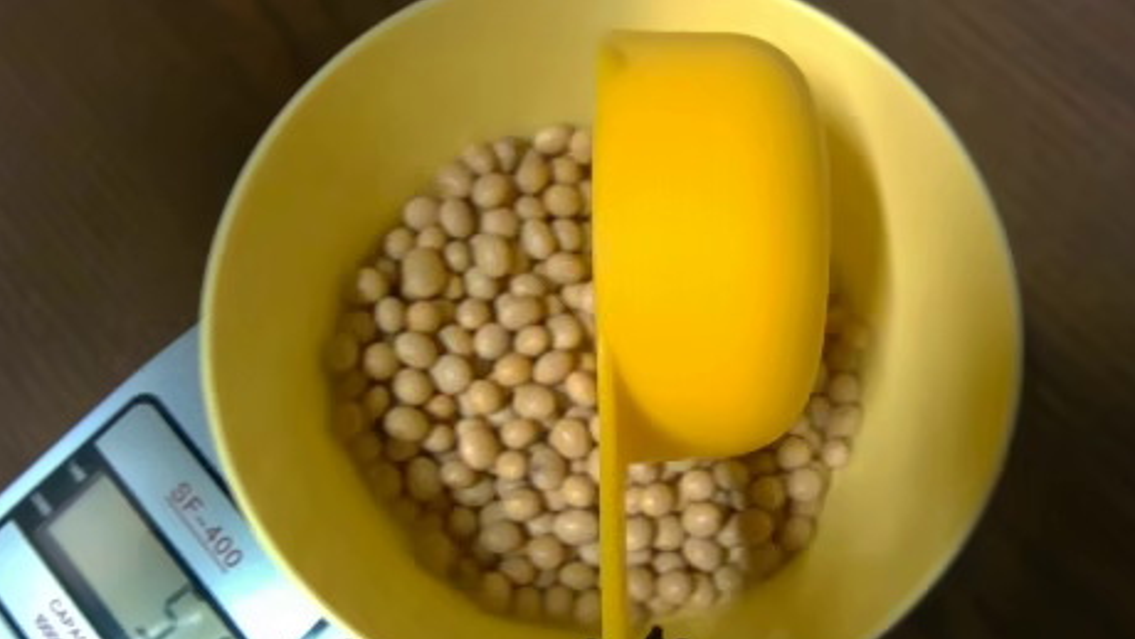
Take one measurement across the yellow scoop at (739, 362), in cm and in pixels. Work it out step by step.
Actual span ≈ 3.0 cm
Edge pixels: (598, 362), (817, 362)
Span in the image = 817 - 598 = 219 px
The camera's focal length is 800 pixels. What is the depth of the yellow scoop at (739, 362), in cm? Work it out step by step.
Distance = focal length · actual span / span in the image = 800 · 3.0 / 219 = 11.0 cm
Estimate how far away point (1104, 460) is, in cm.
19.7
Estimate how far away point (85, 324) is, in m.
0.20
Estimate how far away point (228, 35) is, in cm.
22.4
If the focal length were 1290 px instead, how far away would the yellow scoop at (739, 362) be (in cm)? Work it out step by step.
Distance = focal length · actual span / span in the image = 1290 · 3.0 / 219 = 17.7 cm
